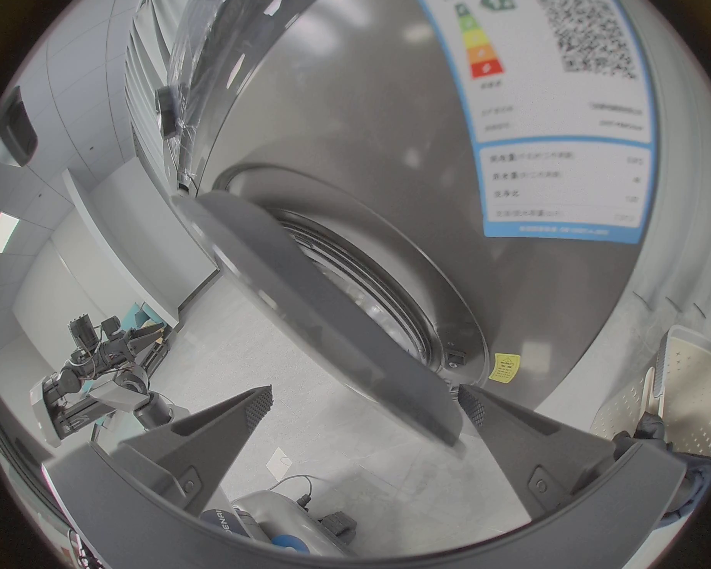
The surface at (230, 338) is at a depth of 135.1 centimeters.
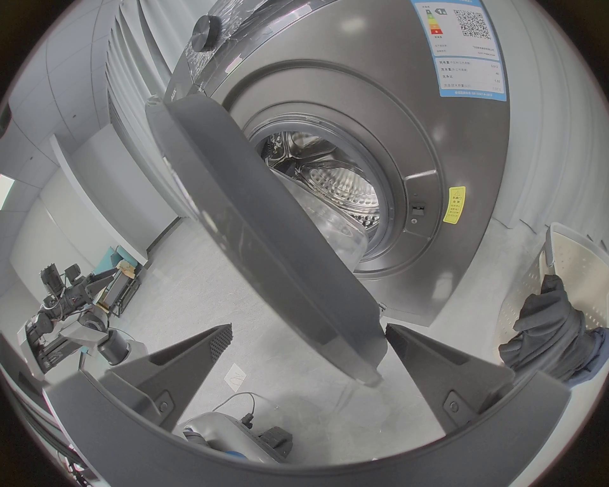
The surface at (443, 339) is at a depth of 37.7 centimeters.
